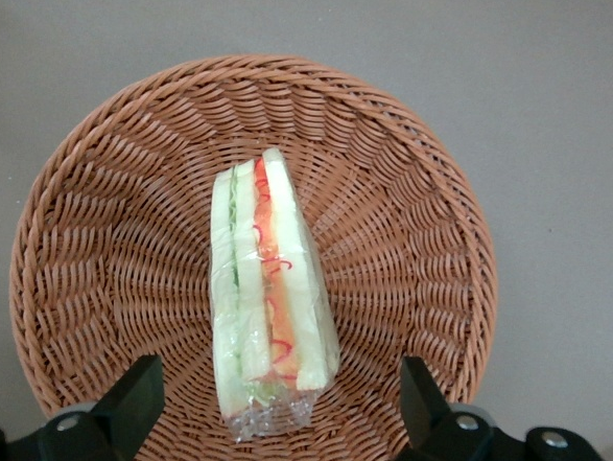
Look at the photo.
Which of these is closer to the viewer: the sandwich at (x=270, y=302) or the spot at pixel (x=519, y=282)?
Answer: the sandwich at (x=270, y=302)
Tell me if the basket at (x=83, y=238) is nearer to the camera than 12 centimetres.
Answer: nope
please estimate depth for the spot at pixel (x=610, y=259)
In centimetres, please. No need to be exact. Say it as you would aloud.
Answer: thirty centimetres
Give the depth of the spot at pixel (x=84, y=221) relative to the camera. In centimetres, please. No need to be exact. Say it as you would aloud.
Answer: twenty-six centimetres
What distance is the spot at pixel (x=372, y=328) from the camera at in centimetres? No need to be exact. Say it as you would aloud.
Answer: twenty-nine centimetres
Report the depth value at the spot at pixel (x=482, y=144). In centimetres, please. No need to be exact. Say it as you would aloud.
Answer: twenty-nine centimetres
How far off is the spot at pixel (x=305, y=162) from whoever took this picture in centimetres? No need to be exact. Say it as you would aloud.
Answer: twenty-eight centimetres
